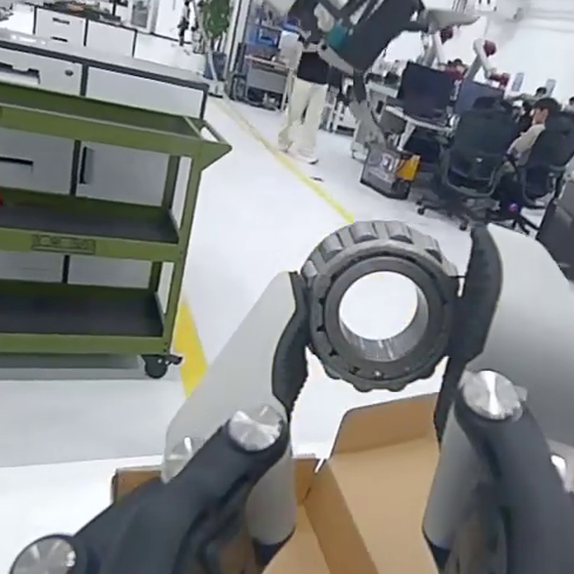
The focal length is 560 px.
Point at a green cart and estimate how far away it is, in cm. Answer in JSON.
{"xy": [87, 274], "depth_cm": 188.4}
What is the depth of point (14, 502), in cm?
54.8
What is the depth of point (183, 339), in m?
2.000
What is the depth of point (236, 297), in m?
2.385
